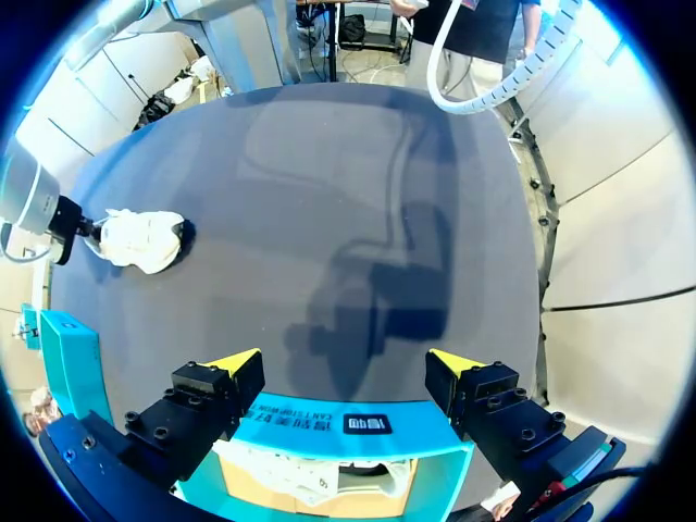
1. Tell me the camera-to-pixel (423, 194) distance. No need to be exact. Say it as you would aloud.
Fourteen inches.
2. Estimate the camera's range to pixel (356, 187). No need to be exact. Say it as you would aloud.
Fourteen inches.
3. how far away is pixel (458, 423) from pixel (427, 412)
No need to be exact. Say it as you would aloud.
Nine inches.
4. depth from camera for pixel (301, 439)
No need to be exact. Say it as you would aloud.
Seven inches.
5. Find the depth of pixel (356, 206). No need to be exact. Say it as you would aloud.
Fourteen inches.
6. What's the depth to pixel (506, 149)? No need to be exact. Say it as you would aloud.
Fifteen inches.
